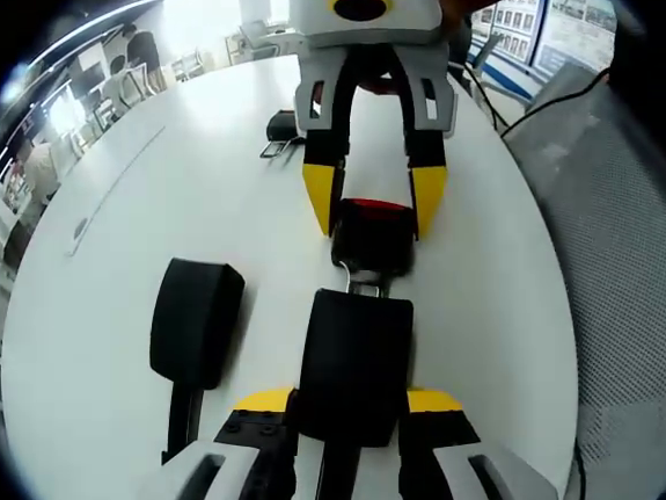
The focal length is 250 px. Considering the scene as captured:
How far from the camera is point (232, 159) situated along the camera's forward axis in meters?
0.231

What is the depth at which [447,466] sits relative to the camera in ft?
0.133

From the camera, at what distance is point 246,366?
124 millimetres

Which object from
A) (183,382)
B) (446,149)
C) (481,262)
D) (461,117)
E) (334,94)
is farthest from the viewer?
(461,117)

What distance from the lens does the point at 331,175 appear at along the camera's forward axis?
0.146 metres

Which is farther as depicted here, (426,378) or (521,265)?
(521,265)

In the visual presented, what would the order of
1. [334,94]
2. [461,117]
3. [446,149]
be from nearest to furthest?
1. [334,94]
2. [446,149]
3. [461,117]

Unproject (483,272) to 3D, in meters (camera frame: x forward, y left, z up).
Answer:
(0.147, -0.104, -0.014)

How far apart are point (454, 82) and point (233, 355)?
56.1 centimetres

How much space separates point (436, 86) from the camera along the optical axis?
4.43 inches

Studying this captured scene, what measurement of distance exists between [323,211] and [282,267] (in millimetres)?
45

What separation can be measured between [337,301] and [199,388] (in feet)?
0.295

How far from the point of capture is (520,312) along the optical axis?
129 millimetres

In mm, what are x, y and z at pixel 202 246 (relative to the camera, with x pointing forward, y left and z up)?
(171, 101, 4)

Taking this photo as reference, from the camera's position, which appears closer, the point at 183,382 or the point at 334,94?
the point at 183,382

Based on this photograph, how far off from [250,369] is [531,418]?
7.08 inches

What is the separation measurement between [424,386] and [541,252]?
154 millimetres

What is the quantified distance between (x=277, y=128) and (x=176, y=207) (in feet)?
0.416

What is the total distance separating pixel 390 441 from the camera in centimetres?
9.7

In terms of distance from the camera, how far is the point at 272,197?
7.60 inches

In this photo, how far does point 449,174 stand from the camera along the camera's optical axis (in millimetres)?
202

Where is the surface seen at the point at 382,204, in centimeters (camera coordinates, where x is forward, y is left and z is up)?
(14.7, -3.0, 2.8)

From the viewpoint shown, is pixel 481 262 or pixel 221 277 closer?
pixel 221 277
